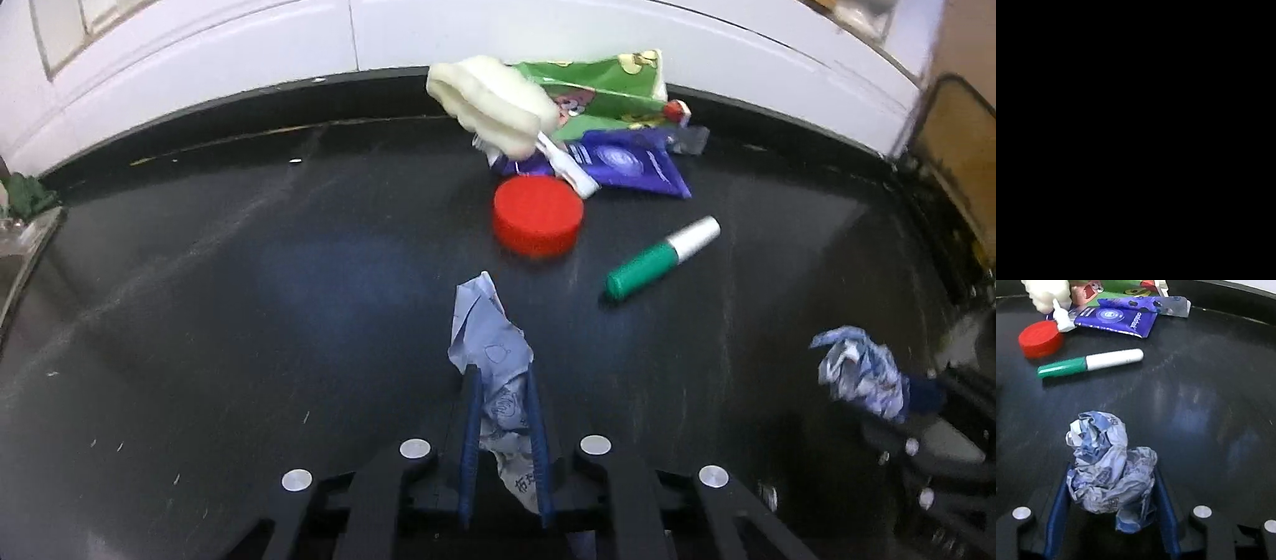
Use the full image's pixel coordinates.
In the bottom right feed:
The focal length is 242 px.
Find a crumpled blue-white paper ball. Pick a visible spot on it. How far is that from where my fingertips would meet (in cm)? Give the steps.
Where the fingertips would meet: pixel (1114, 475), depth ≈ 12.9 cm
Crumpled blue-white paper ball: pixel (1106, 466), depth ≈ 10.2 cm
Forward = object depth - fingertip depth = 10.2 - 12.9 = -2.7 cm
Right of the fingertips ≈ -0.4 cm
Down from the fingertips ≈ -1.2 cm
Distance = √(forward² + right² + down²) = √((-2.7)² + (-0.4)² + (-1.2)²) = 3.0 cm
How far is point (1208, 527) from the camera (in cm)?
6.7
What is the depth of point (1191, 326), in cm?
25.7
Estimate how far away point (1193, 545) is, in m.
0.064
